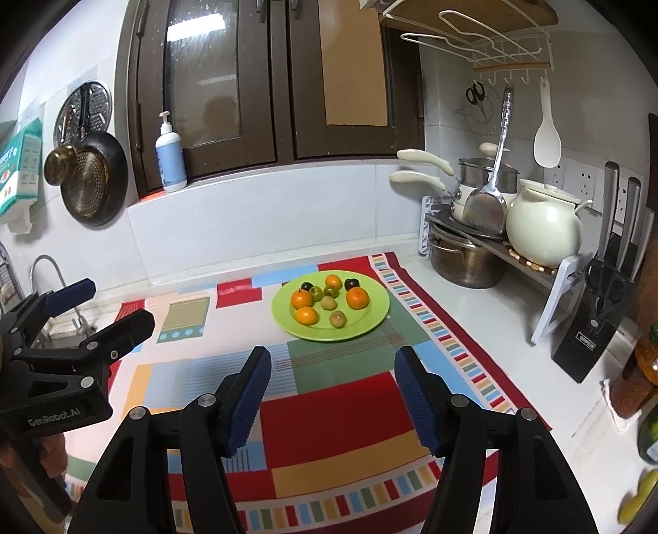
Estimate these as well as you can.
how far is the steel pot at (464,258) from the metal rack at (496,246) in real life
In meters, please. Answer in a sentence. That's roughly 0.090 metres.
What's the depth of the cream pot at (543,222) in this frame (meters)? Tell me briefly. 0.282 metres or so.
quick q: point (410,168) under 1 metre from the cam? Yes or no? yes
